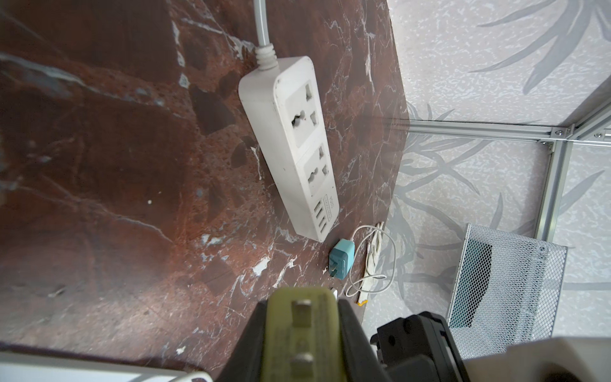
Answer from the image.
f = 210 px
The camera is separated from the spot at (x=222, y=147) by 141 mm.
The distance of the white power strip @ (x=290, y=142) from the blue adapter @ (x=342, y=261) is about 223 mm.
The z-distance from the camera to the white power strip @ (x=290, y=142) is 148 mm.
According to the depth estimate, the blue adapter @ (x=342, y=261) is 317 mm from the camera.
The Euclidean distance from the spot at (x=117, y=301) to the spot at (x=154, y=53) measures 116 mm.
